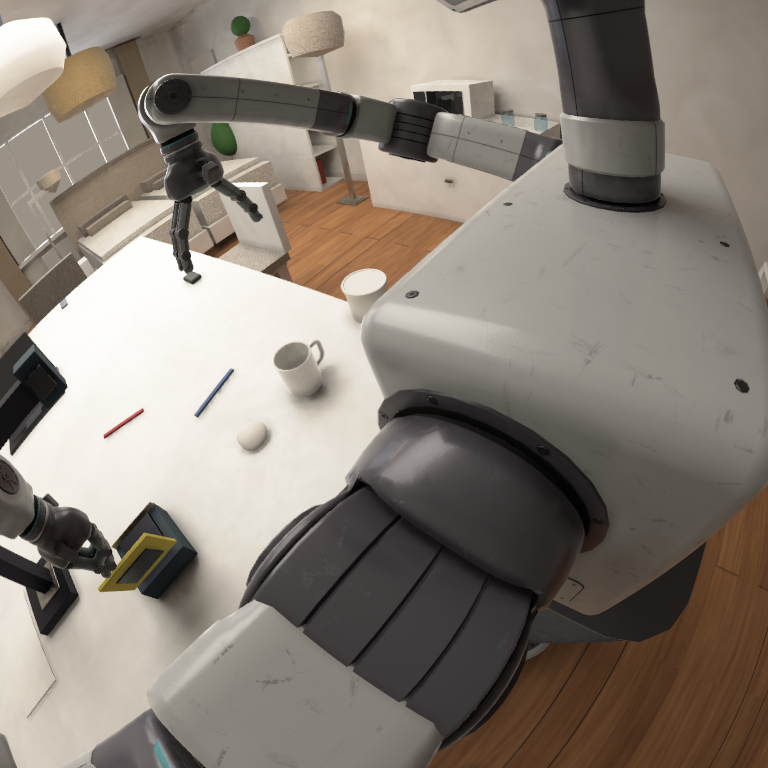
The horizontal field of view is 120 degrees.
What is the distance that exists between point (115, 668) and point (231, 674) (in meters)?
0.772

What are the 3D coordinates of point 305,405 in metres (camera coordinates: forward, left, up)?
(0.792, 0.172, -0.047)

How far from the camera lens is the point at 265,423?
77.8cm

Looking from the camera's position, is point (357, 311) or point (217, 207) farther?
point (217, 207)

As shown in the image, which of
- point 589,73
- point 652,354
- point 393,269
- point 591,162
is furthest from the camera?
point 393,269

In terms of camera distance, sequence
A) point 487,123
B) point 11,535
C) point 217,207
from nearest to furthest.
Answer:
point 11,535 < point 487,123 < point 217,207

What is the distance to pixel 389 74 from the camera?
2.507 meters

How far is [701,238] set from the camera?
0.414ft

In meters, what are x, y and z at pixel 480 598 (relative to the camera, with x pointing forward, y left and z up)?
(0.111, -0.034, -0.075)

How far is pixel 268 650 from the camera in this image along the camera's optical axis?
0.093 meters

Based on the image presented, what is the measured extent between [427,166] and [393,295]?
2894 mm

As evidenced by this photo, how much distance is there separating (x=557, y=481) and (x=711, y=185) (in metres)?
0.257

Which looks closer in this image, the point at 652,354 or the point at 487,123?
the point at 652,354

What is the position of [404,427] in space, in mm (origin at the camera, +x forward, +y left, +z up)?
(151, -8, -18)

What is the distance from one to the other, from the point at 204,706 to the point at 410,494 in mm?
107

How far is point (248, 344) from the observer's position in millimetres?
961

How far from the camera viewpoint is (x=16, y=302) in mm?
3257

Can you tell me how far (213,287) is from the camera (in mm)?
1213

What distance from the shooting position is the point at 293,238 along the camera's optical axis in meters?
3.008

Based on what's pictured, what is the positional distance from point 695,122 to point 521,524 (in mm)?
2972

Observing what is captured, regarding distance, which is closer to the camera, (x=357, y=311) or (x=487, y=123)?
(x=487, y=123)

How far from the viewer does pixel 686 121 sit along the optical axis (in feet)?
4.594

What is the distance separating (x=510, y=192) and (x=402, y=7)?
3422 mm
